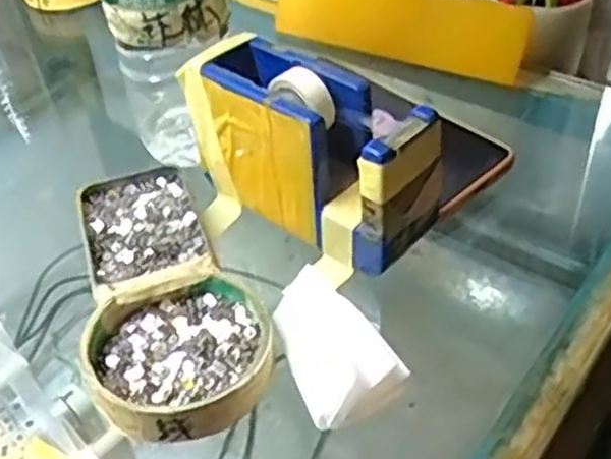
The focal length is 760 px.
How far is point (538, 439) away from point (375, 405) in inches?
2.74

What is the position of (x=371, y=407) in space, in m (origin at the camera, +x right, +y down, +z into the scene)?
(0.028, 0.076, 0.323)

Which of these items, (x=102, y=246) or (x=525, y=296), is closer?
(x=102, y=246)

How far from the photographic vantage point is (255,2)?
61.5 cm

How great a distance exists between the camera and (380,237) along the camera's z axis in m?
0.355

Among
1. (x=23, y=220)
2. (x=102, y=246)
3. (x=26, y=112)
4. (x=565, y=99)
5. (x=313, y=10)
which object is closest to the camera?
(x=102, y=246)

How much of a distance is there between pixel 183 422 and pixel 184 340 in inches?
1.83

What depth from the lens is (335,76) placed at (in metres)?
0.374

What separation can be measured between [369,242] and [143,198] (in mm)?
138

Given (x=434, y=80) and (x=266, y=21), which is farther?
(x=266, y=21)

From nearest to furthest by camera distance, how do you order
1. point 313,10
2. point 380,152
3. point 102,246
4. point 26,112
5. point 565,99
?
point 380,152
point 102,246
point 565,99
point 313,10
point 26,112

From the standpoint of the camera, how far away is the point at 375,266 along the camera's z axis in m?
0.370

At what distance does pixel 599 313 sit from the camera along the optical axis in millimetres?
362

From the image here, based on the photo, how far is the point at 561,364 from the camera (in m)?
0.343

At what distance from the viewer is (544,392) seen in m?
0.333

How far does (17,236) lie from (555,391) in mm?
512

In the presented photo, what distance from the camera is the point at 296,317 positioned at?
1.137 ft

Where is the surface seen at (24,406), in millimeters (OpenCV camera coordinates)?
(-121, 76, 329)

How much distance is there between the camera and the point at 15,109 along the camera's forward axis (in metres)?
0.780

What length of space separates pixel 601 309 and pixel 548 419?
0.071 metres

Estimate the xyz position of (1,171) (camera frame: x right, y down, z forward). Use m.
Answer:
(-0.321, -0.061, 0.808)

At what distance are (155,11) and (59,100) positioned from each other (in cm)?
55.7

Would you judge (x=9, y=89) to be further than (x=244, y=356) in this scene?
Yes
